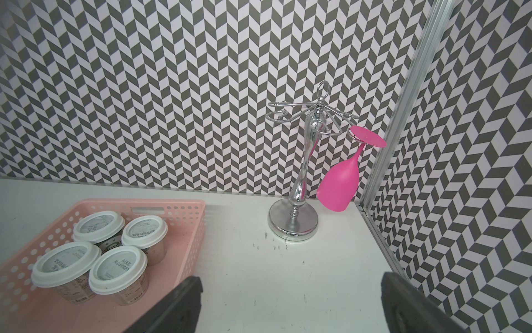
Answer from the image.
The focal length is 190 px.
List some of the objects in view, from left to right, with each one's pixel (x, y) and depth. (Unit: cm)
1. paper cup with lid: [65, 269]; 28.1 cm
2. paper cup with lid: [103, 229]; 34.4 cm
3. paper cup with lid: [119, 273]; 29.4 cm
4. paper cup with lid: [147, 233]; 36.0 cm
5. silver metal glass holder: [290, 218]; 52.6 cm
6. pink wine glass: [340, 185]; 40.6 cm

